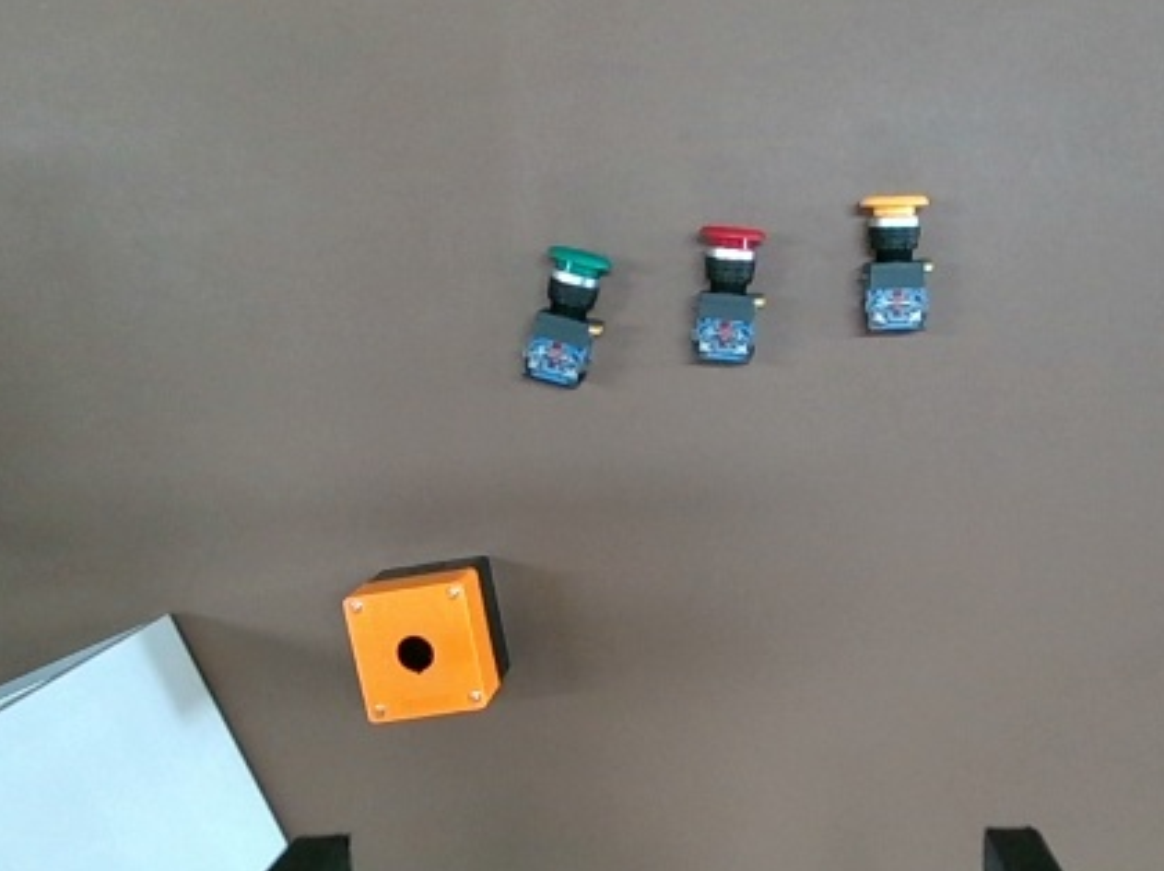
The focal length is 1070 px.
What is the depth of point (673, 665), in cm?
68.7
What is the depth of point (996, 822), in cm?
70.2
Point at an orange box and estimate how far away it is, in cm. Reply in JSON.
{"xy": [429, 637], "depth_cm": 62.0}
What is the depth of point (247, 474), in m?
0.67
